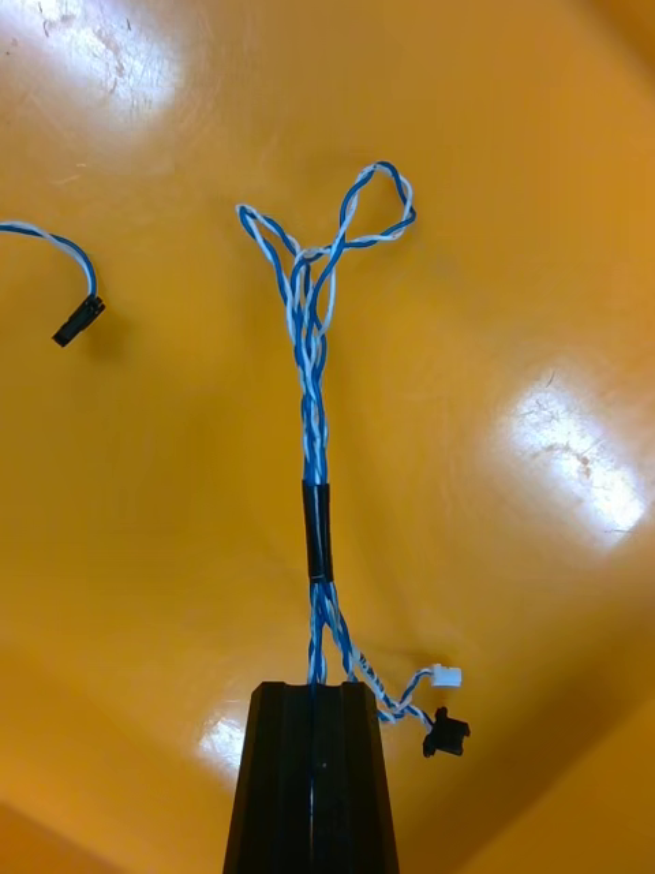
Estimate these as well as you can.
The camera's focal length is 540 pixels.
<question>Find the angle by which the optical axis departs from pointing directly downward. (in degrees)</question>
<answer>~14 deg.</answer>
